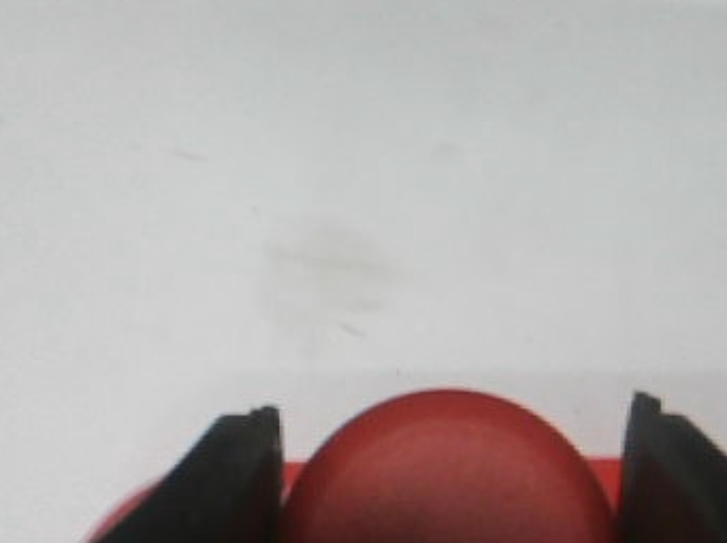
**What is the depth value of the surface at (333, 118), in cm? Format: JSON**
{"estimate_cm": 33.7}

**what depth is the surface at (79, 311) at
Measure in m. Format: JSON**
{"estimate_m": 0.307}

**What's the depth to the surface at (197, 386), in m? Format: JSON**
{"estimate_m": 0.302}

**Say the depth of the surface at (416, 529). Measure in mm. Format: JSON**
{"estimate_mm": 110}

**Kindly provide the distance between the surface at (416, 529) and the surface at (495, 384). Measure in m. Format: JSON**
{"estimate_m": 0.202}

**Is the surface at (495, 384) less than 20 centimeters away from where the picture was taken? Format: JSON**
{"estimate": false}

